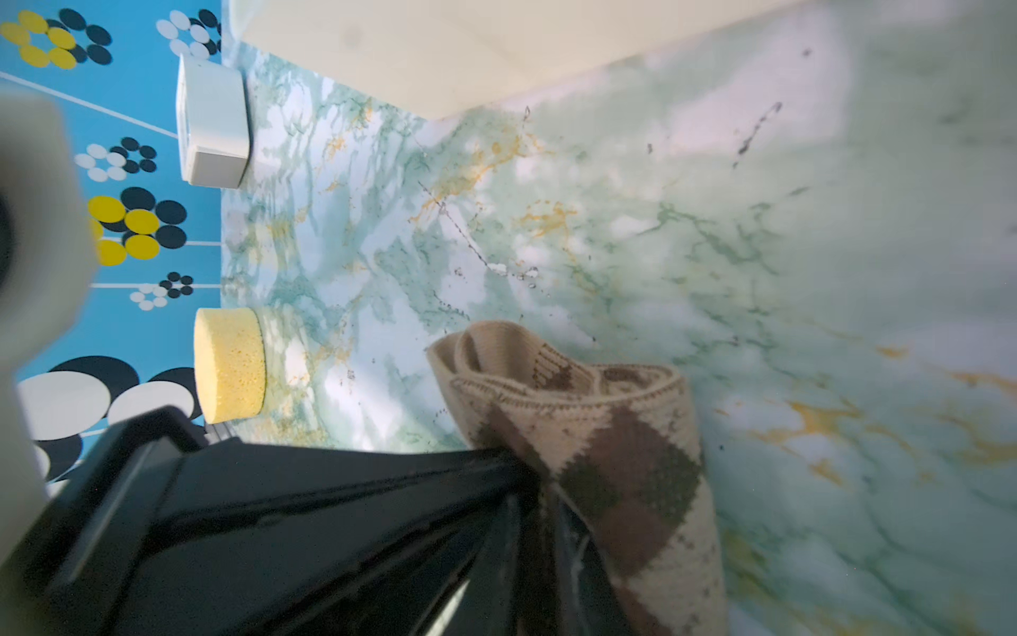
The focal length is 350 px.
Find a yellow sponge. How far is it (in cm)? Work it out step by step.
Pixel: (228, 332)
Endpoints: (225, 309), (233, 418)
Size in the image = √((233 - 225)² + (418 - 309)²) = 109 px
Physical size ≈ 9.6 cm
Distance from the camera = focal length · physical size / size in the image = 350 · 9.6 / 109 = 30.8 cm
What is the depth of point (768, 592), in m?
0.09
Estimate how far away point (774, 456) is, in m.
0.08
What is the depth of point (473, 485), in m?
0.09
